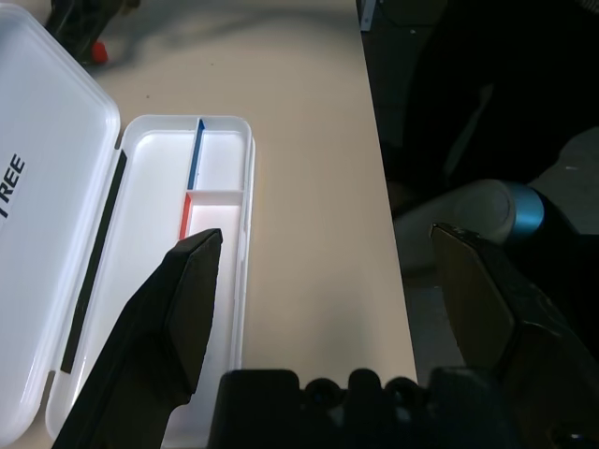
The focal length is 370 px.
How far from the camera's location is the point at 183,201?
0.228m

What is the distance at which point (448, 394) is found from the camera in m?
0.062

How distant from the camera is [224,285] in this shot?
212 mm

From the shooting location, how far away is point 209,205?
0.772 feet

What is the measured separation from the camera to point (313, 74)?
313 mm

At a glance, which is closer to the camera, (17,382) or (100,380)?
(100,380)

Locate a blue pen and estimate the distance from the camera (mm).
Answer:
(197, 150), 254 mm

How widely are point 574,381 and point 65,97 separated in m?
0.254

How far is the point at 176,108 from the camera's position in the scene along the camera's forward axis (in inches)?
11.04

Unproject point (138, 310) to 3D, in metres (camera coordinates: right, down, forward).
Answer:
(-0.036, 0.019, 0.083)

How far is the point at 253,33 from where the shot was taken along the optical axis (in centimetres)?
33.4

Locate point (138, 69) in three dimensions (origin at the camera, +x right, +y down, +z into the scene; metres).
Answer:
(-0.130, -0.126, 0.298)

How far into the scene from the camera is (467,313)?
3.77 inches

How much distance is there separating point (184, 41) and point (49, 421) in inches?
11.52

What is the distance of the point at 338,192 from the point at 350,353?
4.18 inches

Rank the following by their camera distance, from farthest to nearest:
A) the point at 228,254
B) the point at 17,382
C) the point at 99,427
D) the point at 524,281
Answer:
the point at 228,254, the point at 17,382, the point at 524,281, the point at 99,427

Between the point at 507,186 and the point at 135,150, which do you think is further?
the point at 507,186

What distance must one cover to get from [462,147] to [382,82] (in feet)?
1.801
